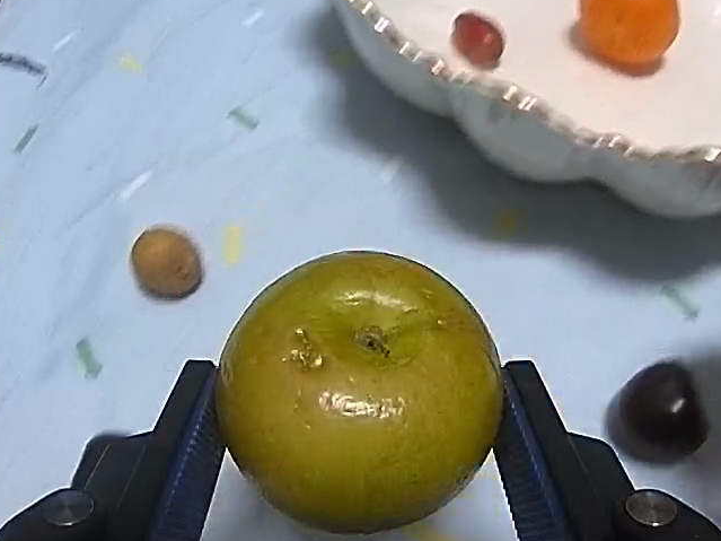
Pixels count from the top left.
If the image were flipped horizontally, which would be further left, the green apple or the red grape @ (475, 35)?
the red grape
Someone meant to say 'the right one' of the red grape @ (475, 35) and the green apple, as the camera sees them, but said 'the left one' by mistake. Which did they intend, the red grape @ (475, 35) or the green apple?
the red grape
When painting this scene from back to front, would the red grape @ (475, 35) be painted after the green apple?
no
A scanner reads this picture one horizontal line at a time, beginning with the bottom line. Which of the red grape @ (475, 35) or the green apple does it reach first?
the green apple
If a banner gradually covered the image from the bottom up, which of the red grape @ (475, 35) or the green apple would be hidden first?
the green apple
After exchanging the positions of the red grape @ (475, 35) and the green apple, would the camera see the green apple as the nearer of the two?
no
